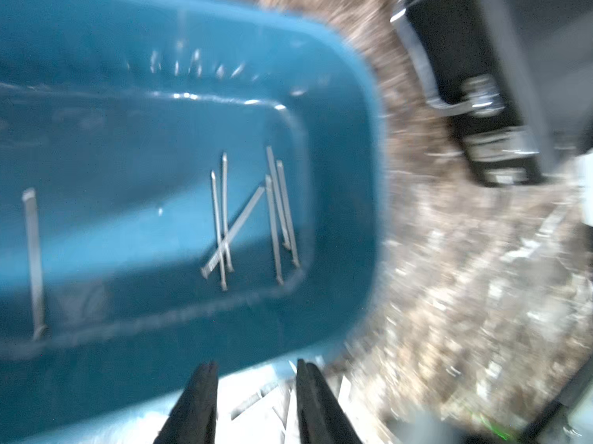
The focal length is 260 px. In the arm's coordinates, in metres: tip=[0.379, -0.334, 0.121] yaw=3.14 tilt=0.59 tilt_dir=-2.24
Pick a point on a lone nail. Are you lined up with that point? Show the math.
Lone nail: pixel (33, 261)
Spot straight below the gripper: (206, 301)
Gap right in the picture ~ -0.096 m
Gap up in the picture ~ 0.032 m
Picture right, in the arm's axes = (cos(yaw), sin(yaw)) = (cos(3.14), sin(3.14)) = (-1.000, 0.002)
Picture up, in the arm's axes = (-sin(yaw), cos(yaw)) = (-0.002, -1.000)
Move = gap right * picture right + gap up * picture up = -0.096 * (-1.000, 0.002) + 0.032 * (-0.002, -1.000) = (0.096, -0.032) m
New position = tip + move = (0.379, -0.334) + (0.096, -0.032) = (0.475, -0.366) m
Length of the move = sqrt(0.096**2 + (-0.032)**2) = 0.101 m
Lined up (within 0.02 m)? 0.101 >= 0.02, so no
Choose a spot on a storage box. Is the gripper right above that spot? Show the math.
Storage box: pixel (91, 132)
Spot straight below the gripper: (206, 301)
Gap right in the picture ~ -0.066 m
Gap up in the picture ~ 0.101 m
Picture right, in the arm's axes = (cos(yaw), sin(yaw)) = (cos(3.14), sin(3.14)) = (-1.000, 0.002)
Picture up, in the arm's axes = (-sin(yaw), cos(yaw)) = (-0.002, -1.000)
Move = gap right * picture right + gap up * picture up = -0.066 * (-1.000, 0.002) + 0.101 * (-0.002, -1.000) = (0.066, -0.101) m
New position = tip + move = (0.379, -0.334) + (0.066, -0.101) = (0.445, -0.435) m
Length of the move = sqrt(0.066**2 + (-0.101)**2) = 0.121 m
Lined up (within 0.02 m)? 0.121 >= 0.02, so no
